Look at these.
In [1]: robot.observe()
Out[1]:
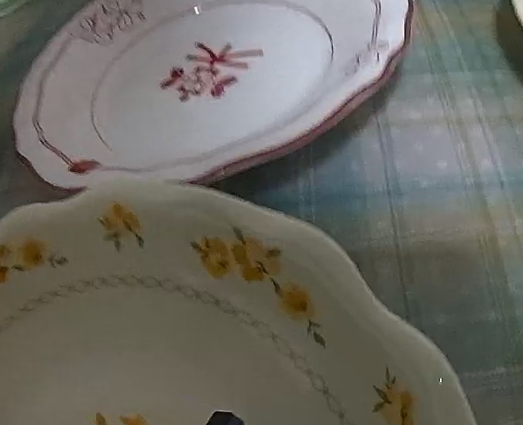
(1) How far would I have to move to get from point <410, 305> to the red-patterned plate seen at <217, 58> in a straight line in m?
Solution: 0.147
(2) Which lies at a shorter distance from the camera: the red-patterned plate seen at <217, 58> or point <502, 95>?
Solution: point <502, 95>
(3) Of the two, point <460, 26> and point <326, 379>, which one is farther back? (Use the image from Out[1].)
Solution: point <460, 26>
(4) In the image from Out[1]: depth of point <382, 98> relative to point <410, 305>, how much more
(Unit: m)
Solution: 0.052
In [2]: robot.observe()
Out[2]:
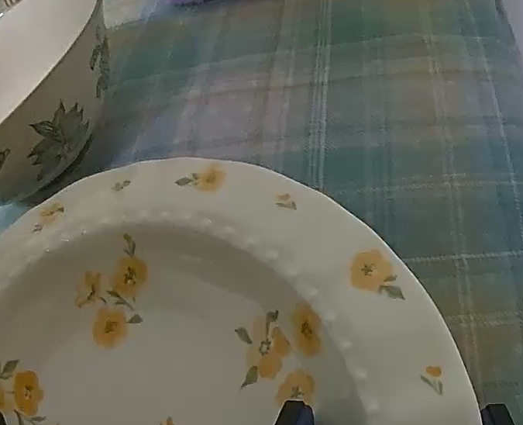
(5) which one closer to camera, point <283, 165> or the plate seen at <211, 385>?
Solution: plate seen at <211, 385>
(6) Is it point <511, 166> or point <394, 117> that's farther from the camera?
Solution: point <394, 117>
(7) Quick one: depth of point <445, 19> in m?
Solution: 0.225
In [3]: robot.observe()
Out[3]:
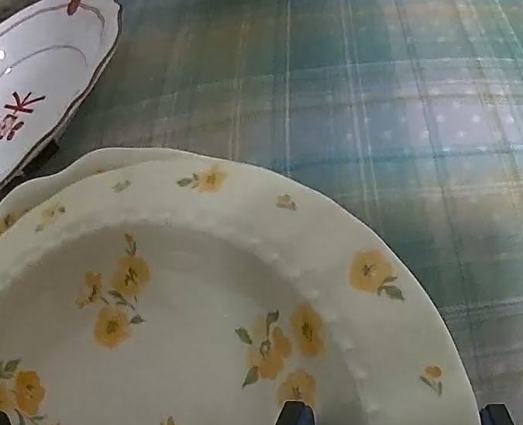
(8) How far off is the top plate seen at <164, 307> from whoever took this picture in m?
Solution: 0.156
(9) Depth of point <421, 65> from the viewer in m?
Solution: 0.219
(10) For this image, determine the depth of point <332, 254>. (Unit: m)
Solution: 0.127
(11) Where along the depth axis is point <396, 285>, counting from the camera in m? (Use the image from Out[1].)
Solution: 0.145
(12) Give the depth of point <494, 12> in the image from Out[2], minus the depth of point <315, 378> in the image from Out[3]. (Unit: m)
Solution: 0.103
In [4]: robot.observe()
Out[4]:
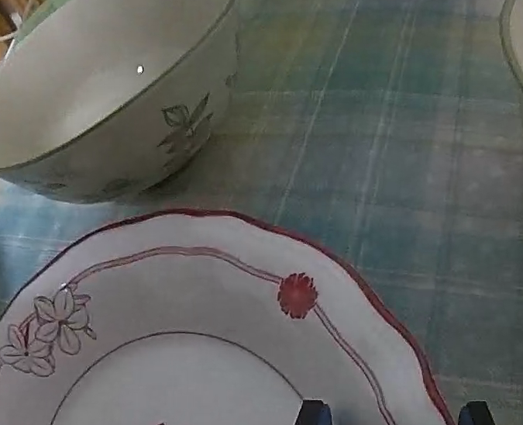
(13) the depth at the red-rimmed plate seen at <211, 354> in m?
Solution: 0.149
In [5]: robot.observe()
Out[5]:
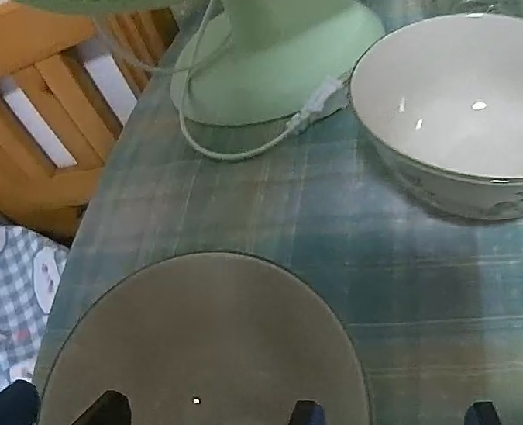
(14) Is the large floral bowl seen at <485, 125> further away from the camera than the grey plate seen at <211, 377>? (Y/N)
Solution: Y
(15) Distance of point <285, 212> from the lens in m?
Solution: 0.270
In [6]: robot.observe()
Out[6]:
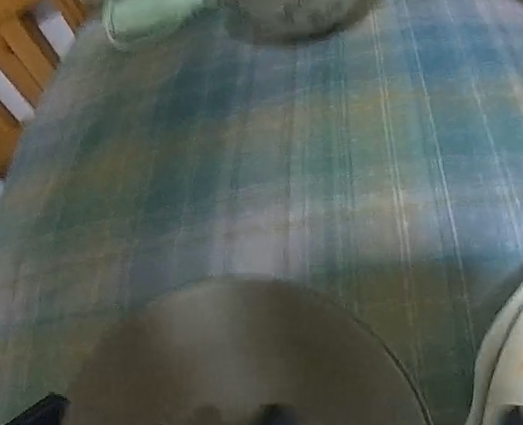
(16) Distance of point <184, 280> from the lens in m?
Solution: 0.250
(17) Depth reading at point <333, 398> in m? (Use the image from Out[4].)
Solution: 0.119
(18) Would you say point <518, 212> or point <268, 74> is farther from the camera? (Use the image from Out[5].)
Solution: point <268, 74>
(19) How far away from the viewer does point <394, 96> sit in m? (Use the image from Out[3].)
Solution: 0.212
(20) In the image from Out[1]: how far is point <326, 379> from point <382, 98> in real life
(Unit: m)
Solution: 0.124
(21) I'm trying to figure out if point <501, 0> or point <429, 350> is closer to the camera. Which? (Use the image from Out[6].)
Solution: point <429, 350>
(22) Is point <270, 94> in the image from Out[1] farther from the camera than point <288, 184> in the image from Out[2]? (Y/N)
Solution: Y
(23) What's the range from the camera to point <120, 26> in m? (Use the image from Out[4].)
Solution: 0.215
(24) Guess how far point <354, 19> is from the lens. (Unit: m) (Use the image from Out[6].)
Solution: 0.335
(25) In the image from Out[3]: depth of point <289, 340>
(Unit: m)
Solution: 0.130
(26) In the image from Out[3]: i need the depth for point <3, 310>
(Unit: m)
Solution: 0.159
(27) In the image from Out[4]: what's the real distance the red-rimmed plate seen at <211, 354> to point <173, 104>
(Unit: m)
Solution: 0.080
